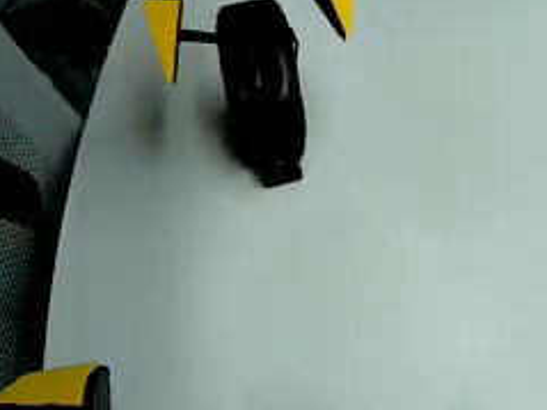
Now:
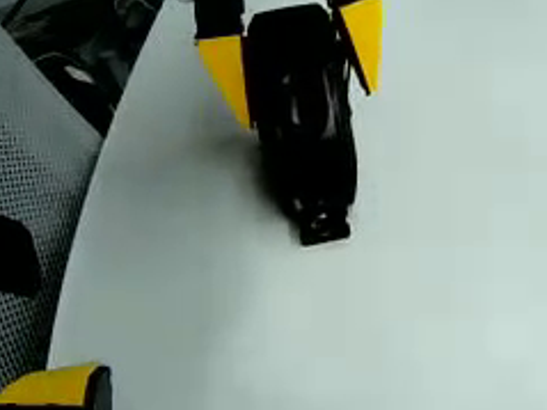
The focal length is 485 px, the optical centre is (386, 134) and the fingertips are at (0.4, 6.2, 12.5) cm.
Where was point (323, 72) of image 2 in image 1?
[279, 50]
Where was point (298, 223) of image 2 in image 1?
[260, 170]
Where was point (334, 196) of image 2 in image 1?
[289, 154]
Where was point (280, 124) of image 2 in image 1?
[244, 88]
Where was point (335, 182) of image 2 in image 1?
[290, 137]
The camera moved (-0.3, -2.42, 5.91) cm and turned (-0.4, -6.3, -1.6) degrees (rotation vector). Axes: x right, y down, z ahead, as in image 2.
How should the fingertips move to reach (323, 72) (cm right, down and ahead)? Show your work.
Same point in image 1: (279, 50)
Lens distortion: too large to triangulate
Depth by eye ≈ 20.9 cm
Right of the camera = (x − centre x) × depth ÷ focal length = (323 − 386) × 20.9 ÷ 485 = -2.7 cm
Down from the camera = (y − centre y) × depth ÷ focal length = (72 − 134) × 20.9 ÷ 485 = -2.7 cm
Offset = (right, down, depth) − fingertips = (-2.7, -2.7, 20.9) − (0.4, 6.2, 12.5) = (-3.1, -8.9, 8.4) cm
If I closed now, would that point be between the fingertips? no
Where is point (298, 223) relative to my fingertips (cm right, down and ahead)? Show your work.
Same point in image 1: (260, 170)
Lens distortion: small
With the camera's turn undone = (260, 170) rotated by (0.4, 6.3, 1.6) degrees = (315, 163)
Disparity in y = 163 − 223 = -60 px
Pixels from centre = 163 − 134 = 29 px
Depth = (focal length × move down − pixels from centre × move ahead) ÷ disparity = (485 × (-2.42) − 29 × 5.91) ÷ (-60) = (-1173.7 − 171.39) ÷ (-60) = -1345.09 ÷ (-60) = 22.4 cm
Right of the camera = (x − centre x) × depth ÷ focal length = (298 − 386) × 22.4 ÷ 485 = -4.1 cm
Down from the camera = (y − centre y) × depth ÷ focal length = (223 − 134) × 22.4 ÷ 485 = 4.1 cm
Offset = (right, down, depth) − fingertips = (-4.1, 4.1, 22.4) − (0.4, 6.2, 12.5) = (-4.5, -2.1, 9.9) cm
If I closed now, would that point be between the fingertips? no
